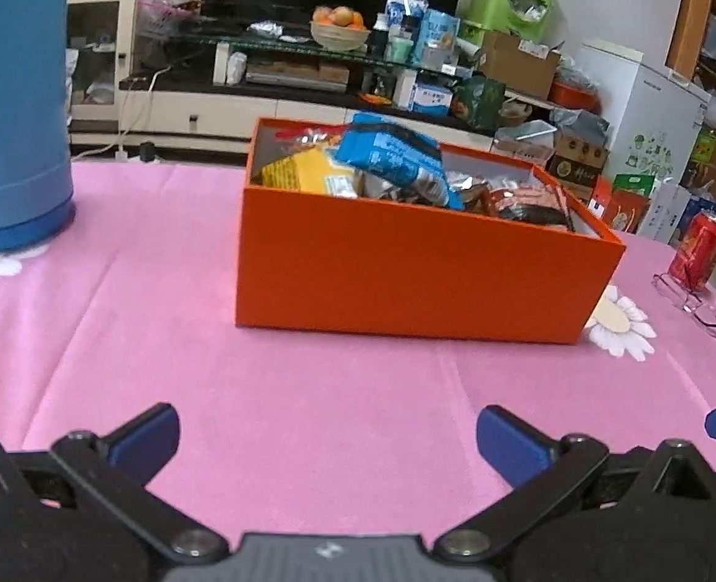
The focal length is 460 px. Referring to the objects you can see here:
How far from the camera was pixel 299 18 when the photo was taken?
1568 millimetres

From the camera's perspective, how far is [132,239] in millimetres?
369

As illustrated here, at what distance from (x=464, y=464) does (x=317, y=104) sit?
145.1 centimetres

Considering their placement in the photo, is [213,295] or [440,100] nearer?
[213,295]

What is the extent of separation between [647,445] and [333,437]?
0.24 m

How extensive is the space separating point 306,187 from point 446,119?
1469 millimetres

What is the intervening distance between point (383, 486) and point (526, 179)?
1.155 feet

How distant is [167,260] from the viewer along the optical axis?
1.155ft

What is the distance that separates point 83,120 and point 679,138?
8.535 ft

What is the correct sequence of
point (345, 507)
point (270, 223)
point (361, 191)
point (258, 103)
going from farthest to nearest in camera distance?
point (258, 103), point (361, 191), point (270, 223), point (345, 507)

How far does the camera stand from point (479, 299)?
1.044ft

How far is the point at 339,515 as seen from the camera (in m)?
0.21

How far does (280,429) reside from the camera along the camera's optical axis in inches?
9.65

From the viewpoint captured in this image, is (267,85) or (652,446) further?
(267,85)

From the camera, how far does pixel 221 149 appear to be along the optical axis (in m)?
1.52

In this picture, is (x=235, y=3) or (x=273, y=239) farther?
(x=235, y=3)

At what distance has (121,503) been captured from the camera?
0.07 meters

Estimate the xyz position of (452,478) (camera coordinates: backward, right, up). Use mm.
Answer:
(-239, 54, -104)

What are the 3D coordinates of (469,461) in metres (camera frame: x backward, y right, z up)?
(-0.251, 0.066, -0.099)

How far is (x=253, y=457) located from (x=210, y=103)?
1.47 metres

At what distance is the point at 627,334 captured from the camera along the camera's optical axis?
16.05 inches

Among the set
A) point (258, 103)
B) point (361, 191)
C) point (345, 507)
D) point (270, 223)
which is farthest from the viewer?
point (258, 103)

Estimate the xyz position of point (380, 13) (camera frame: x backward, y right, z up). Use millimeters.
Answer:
(-1577, 103, 1092)
